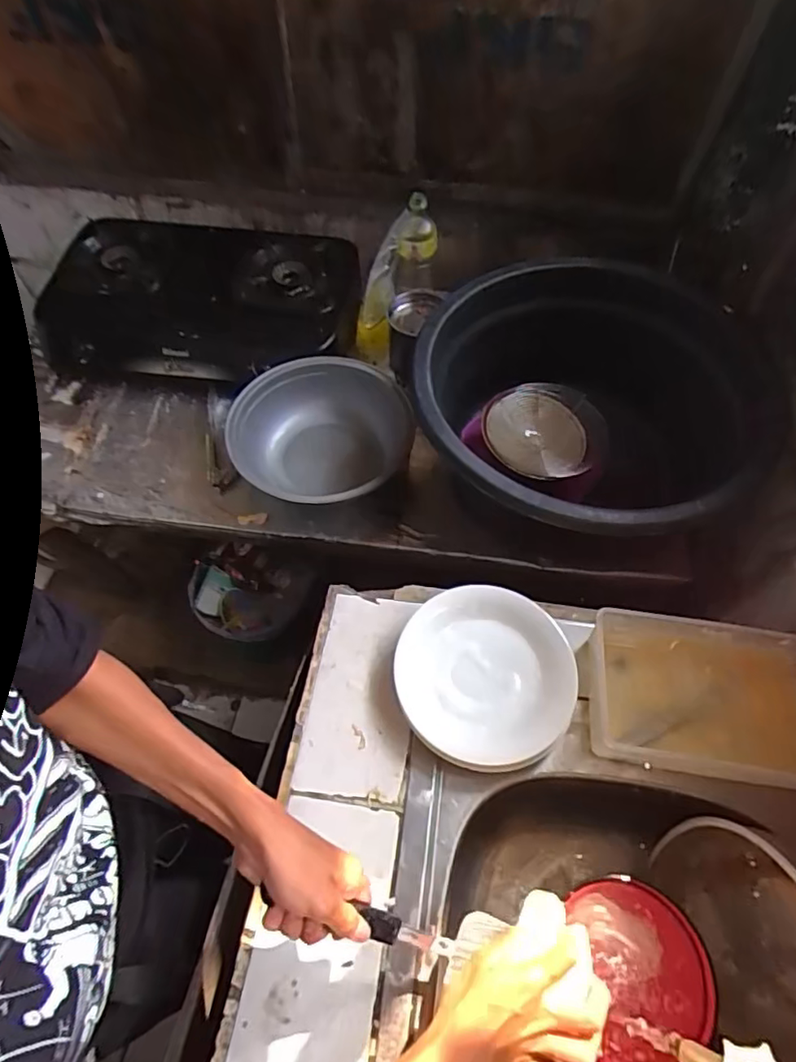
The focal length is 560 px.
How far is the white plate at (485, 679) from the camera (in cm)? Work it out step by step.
Endpoints: (489, 585), (489, 773)
Physical size ≈ 21.0 cm
Apparent size = 773 - 585 = 188 px
Distance from the camera = focal length × physical size / apparent size = 560 × 21.0 / 188 = 62.6 cm
